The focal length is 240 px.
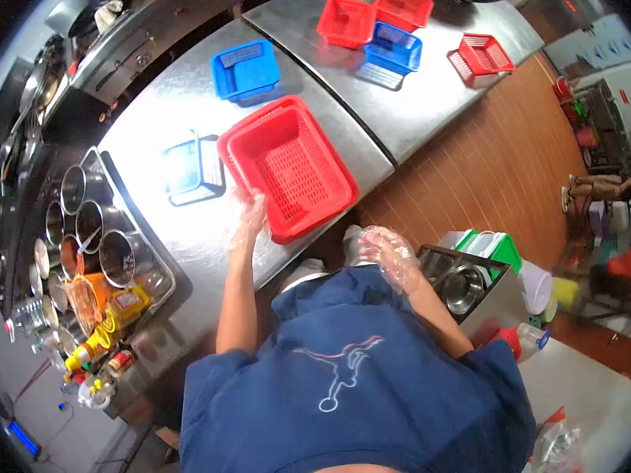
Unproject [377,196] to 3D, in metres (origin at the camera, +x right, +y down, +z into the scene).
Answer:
(0.388, -0.252, 1.475)

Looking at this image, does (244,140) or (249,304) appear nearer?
(249,304)

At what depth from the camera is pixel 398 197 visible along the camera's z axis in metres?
1.520

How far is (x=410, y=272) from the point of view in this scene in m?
0.436

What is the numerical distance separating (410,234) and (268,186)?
1.177 meters

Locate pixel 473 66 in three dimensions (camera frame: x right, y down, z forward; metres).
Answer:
(0.592, -0.657, 0.599)

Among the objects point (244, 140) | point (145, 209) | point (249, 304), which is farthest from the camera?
point (145, 209)

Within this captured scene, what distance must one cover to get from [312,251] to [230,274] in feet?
3.001

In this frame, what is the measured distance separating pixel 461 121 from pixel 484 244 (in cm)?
113.4

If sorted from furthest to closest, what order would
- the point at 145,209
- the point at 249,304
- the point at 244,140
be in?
the point at 145,209
the point at 244,140
the point at 249,304

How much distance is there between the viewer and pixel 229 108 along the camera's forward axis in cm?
58.4

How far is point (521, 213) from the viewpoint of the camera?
1.659 m

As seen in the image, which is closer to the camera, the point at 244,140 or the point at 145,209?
the point at 244,140

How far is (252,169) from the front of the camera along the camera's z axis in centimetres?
57.0

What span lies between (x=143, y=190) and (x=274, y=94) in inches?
18.99

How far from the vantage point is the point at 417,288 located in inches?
16.87

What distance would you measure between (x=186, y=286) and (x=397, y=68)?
92.1 centimetres

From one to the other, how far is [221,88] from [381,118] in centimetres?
46.9

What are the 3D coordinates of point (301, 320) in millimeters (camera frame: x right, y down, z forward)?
(-24, 137, 378)

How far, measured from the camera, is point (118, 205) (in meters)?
0.575

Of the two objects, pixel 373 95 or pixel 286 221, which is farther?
pixel 373 95

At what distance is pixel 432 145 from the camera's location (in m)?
1.526

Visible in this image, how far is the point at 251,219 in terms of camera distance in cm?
44.2
